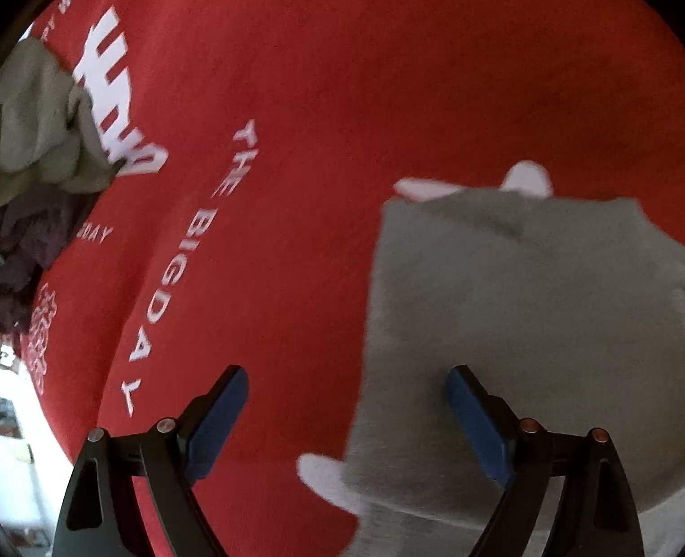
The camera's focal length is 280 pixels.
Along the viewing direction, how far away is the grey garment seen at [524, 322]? 113 millimeters.
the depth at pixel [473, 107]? 138 millimeters.
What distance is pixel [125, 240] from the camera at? 265 millimeters.
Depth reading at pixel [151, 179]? 312 millimeters.
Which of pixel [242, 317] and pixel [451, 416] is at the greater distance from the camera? Pixel [242, 317].
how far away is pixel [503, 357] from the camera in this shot 110 millimeters.
